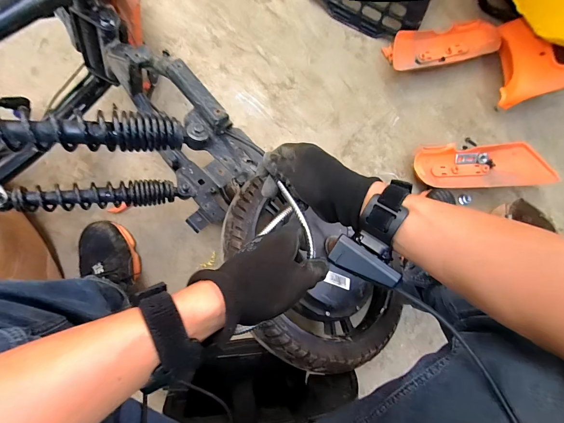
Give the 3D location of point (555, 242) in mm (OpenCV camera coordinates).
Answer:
(183, 20, 196)

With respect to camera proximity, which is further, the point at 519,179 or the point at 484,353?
the point at 519,179

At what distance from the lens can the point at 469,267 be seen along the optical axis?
23.2 centimetres

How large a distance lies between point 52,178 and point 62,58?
275mm

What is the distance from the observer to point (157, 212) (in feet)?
2.108

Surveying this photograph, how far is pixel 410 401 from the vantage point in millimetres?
282

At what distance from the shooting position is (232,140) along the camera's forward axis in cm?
41.7

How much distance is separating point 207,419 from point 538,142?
110.8cm

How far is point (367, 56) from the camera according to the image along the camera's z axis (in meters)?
0.757

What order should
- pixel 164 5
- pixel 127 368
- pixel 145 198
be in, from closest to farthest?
pixel 127 368 → pixel 145 198 → pixel 164 5

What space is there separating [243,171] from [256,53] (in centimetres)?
45.3

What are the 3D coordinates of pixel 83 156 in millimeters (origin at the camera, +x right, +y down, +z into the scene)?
(-422, -117, 625)

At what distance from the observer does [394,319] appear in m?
0.546

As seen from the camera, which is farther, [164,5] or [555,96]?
[555,96]

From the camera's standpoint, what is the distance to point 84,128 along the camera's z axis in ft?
1.072

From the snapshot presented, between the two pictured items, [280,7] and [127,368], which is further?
[280,7]

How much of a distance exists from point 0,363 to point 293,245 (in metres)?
0.209

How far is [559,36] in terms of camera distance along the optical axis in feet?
2.185

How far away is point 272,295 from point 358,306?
339mm

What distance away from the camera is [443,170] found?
2.419 feet

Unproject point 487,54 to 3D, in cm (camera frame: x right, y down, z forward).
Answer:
(54.1, -41.4, 77.3)

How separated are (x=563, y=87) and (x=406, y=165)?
39.6cm

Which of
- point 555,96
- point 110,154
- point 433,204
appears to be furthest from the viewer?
point 555,96
